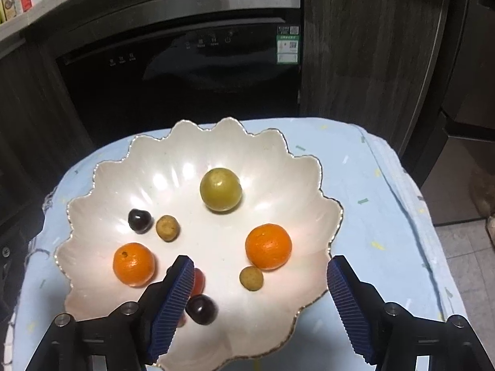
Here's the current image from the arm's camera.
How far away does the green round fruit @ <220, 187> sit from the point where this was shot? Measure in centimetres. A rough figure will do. 26
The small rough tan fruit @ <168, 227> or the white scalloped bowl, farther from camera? white scalloped bowl
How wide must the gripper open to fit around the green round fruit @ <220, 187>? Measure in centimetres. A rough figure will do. 4
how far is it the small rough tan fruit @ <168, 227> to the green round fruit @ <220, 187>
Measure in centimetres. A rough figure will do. 7
